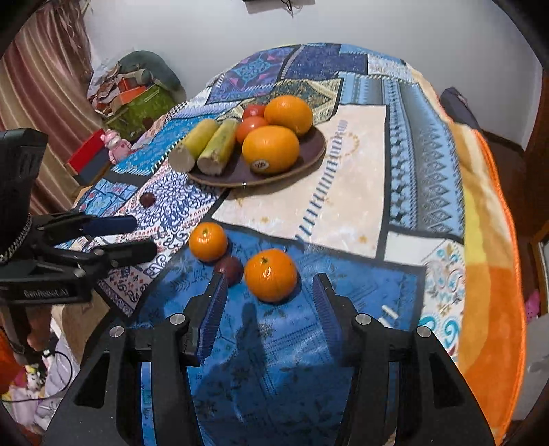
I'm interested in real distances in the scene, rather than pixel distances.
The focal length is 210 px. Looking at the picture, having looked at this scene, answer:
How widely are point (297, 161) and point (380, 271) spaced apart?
15.1 cm

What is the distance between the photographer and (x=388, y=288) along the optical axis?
0.432 ft

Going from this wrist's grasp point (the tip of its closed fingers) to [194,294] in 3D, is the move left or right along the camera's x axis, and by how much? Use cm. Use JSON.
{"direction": "left", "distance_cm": 6.2}

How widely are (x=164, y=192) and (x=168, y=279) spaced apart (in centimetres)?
13.5

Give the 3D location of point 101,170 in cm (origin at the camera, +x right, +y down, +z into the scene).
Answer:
(-86.9, -29.9, 82.1)

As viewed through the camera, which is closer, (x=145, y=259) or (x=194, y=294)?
(x=145, y=259)

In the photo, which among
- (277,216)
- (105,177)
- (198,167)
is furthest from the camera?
(105,177)

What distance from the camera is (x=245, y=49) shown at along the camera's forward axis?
102.3cm

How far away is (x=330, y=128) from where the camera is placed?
0.27 meters

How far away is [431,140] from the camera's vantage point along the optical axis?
0.552 feet

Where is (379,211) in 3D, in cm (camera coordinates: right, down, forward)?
(9.6, -1.4, 16.6)

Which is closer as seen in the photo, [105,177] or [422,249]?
[422,249]

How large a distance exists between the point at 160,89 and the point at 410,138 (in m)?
1.75

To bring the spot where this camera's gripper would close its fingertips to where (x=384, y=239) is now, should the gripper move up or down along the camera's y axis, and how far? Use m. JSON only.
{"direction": "up", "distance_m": 0.027}

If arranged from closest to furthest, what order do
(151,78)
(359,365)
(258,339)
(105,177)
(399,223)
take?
(359,365) → (258,339) → (399,223) → (105,177) → (151,78)

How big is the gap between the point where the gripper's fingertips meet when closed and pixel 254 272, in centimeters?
1.5

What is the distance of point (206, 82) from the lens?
1.28 meters

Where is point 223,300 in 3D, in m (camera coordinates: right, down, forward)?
(-0.022, 0.036, 0.098)

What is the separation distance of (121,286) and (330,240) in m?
0.20

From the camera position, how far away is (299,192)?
212 millimetres

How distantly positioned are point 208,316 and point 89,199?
0.46 m

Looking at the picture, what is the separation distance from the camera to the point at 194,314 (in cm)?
7.8

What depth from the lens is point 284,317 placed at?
14.0 cm

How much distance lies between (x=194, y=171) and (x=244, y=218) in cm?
10.1

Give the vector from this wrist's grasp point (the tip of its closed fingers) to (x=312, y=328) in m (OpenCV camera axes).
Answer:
(0.029, 0.032, 0.002)

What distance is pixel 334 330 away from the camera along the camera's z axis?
0.08 meters

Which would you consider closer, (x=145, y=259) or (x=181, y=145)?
(x=145, y=259)
